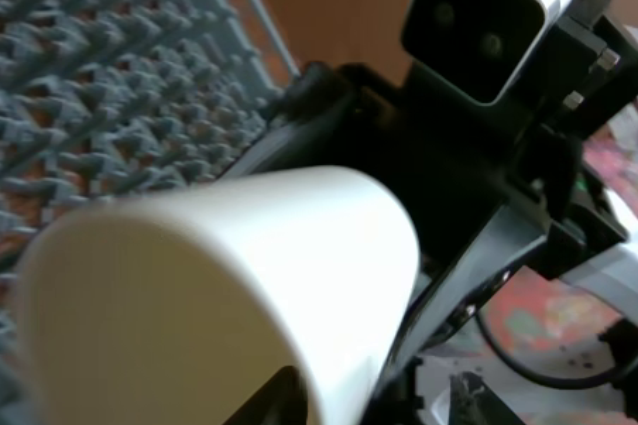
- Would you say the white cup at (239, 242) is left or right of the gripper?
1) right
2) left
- 2
